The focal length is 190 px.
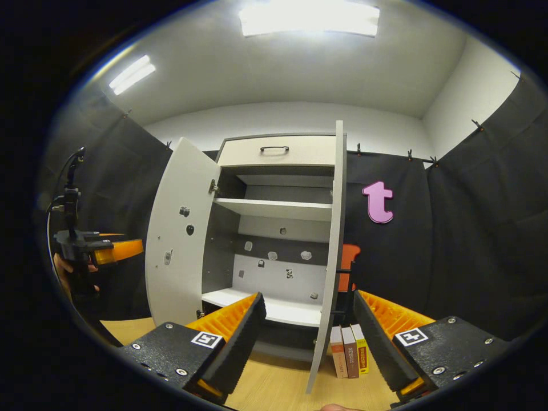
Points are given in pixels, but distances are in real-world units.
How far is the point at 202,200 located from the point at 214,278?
0.341m

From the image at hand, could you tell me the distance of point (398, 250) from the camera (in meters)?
0.701

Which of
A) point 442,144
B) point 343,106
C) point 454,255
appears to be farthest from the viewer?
point 343,106

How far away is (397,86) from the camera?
1.343m

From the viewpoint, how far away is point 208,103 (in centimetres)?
223.4

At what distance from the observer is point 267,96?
207.5cm

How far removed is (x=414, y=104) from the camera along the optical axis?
148.0 cm

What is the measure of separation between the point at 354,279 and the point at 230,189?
0.717 meters

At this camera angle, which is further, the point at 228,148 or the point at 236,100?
the point at 236,100

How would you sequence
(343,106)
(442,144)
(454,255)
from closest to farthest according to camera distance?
1. (454,255)
2. (442,144)
3. (343,106)

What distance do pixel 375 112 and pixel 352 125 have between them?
48.7 cm

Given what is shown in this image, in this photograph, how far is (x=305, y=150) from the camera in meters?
0.582

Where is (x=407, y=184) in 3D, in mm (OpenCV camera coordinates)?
(735, -140, 811)

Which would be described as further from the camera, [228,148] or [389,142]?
[389,142]

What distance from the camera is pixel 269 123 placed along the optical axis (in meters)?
1.950

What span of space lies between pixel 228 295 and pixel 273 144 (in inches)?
26.13

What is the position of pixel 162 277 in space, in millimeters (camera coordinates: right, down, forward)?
(-359, 242, 448)

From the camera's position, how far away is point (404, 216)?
0.752 metres

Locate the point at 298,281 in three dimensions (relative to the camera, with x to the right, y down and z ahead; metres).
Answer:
(0.092, 0.357, 0.691)

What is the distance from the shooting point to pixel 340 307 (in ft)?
2.259

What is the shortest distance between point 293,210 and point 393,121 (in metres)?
2.098

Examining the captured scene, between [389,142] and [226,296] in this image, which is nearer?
[226,296]

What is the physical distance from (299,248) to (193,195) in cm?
47.5
